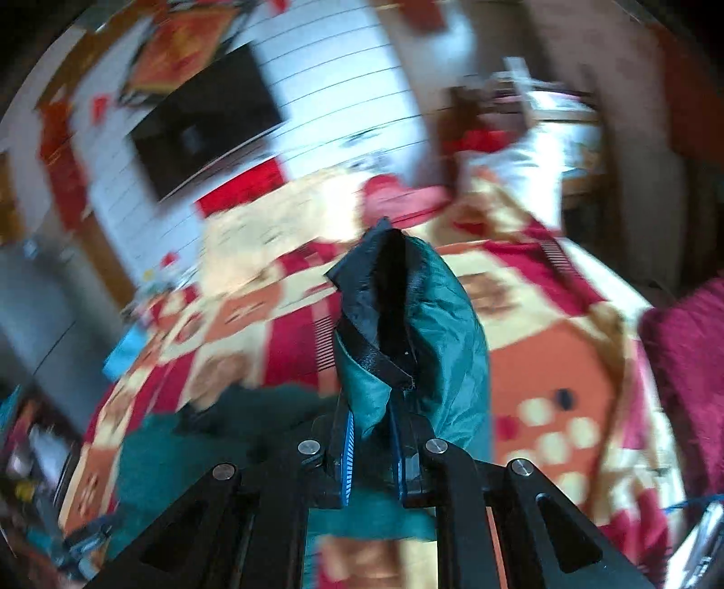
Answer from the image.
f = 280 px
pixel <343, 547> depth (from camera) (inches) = 8.8
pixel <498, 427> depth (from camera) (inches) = 10.9
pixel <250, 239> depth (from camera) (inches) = 40.6
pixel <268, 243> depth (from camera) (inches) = 40.5
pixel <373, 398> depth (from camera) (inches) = 3.8
